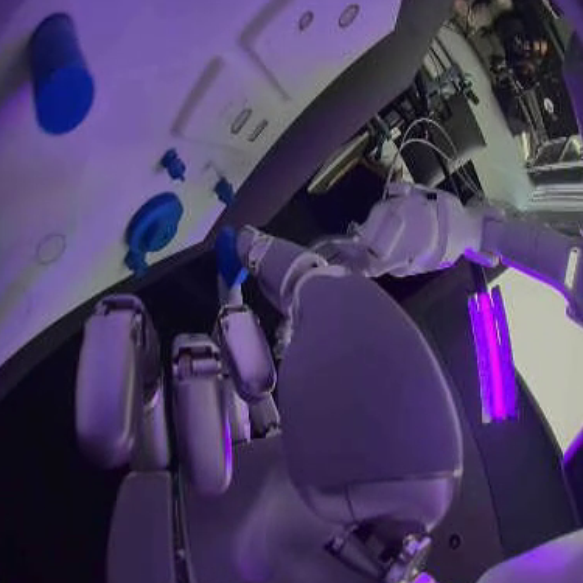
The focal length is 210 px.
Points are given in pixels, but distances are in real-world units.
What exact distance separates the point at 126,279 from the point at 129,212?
0.361ft

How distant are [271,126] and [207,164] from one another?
80mm

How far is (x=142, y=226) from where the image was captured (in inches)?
5.99

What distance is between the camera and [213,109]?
4.98 inches

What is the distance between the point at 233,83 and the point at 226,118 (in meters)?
0.028

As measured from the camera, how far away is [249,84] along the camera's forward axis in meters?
0.132

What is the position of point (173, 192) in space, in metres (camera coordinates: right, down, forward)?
(-0.113, -0.080, 0.178)

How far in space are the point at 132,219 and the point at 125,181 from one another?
0.046 meters

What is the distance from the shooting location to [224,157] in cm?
20.4

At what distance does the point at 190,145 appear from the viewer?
14.7 cm

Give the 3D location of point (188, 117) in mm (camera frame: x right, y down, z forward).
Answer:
(-68, -97, 116)

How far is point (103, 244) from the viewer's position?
0.135m

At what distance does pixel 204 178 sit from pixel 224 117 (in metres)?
0.076

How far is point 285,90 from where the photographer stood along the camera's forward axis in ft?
0.557

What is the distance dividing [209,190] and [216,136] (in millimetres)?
88

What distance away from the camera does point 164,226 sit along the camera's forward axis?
0.174 metres

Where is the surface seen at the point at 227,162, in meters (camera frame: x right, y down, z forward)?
(-0.071, -0.119, 0.217)

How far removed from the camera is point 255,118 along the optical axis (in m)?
0.175
